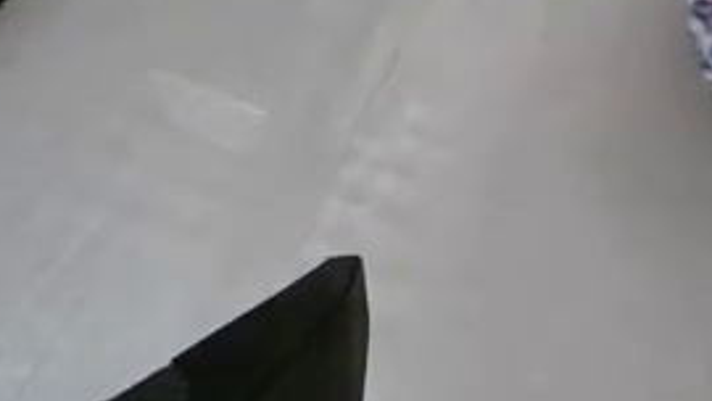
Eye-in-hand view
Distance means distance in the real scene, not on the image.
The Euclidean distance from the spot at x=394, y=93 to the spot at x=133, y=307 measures 0.15 metres.
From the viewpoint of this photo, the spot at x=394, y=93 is 0.41 metres away.
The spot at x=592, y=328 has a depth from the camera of 0.36 metres.
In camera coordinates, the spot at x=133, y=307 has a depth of 0.36 metres.
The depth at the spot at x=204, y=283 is 0.37 metres.
